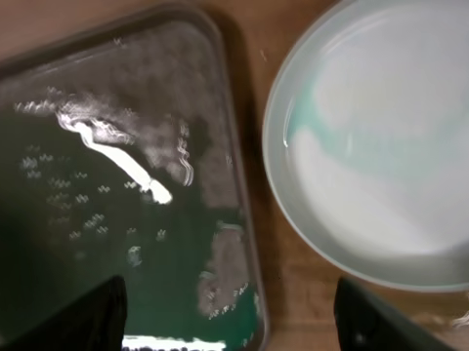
the plate near [419, 136] lateral displacement from the fingertips: Right: 12.2 centimetres
up-down alignment to the plate near [419, 136], tool frame: Up: 0.8 centimetres
the plate near [419, 136] forward separation from the jaw tips along the approach axis: 12.6 centimetres
